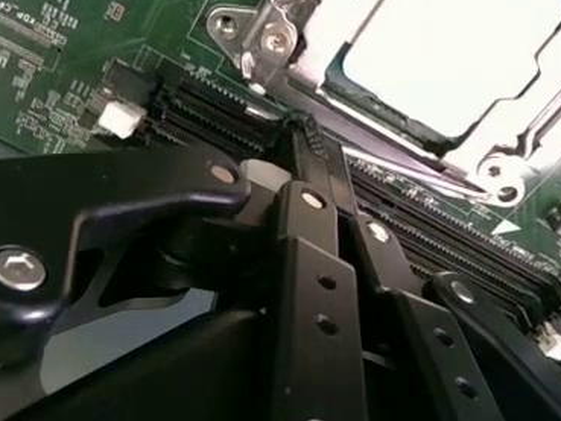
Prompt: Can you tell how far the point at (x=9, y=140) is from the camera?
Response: 17.1 cm

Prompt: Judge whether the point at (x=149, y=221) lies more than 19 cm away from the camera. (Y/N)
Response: N

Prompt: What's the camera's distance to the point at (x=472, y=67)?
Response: 15.1 cm

